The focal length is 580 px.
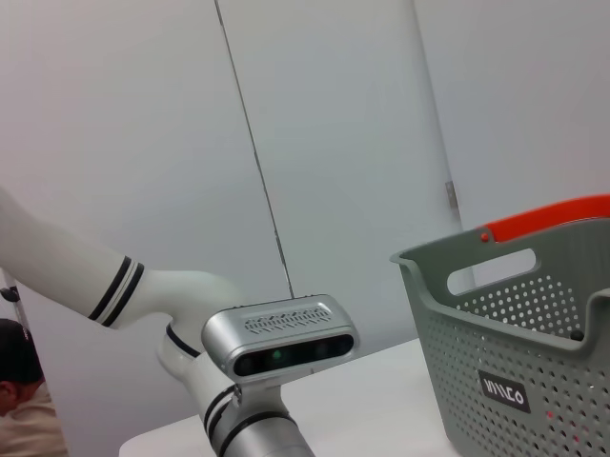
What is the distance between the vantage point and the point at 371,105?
92.6cm

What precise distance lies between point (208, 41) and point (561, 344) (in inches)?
27.64

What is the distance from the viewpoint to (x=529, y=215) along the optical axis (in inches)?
25.11

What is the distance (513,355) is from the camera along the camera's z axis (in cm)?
41.1

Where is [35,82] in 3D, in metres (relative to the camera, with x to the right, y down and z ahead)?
(-0.398, -0.216, 0.845)

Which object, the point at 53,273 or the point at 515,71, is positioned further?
the point at 515,71

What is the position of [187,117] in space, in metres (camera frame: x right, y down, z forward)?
(-0.188, -0.173, 0.884)

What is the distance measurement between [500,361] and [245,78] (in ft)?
2.04

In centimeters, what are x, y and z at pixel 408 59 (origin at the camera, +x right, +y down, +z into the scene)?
(15.6, -27.4, 92.7)

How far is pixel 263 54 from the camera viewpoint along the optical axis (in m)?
0.89

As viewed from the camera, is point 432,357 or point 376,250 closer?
point 432,357

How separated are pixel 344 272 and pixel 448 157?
9.86 inches

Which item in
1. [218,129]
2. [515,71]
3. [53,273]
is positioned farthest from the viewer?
[218,129]

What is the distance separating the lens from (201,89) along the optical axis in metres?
0.88

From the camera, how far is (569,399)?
0.37 metres

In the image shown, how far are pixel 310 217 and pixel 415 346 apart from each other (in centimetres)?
25.8

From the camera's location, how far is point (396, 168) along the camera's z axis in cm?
94.1

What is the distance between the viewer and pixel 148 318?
0.89m

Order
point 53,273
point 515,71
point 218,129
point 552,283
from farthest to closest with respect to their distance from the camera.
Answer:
point 218,129
point 515,71
point 552,283
point 53,273

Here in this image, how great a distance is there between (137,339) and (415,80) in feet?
1.96

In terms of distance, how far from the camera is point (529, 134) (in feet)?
2.49

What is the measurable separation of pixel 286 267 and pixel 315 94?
10.95 inches
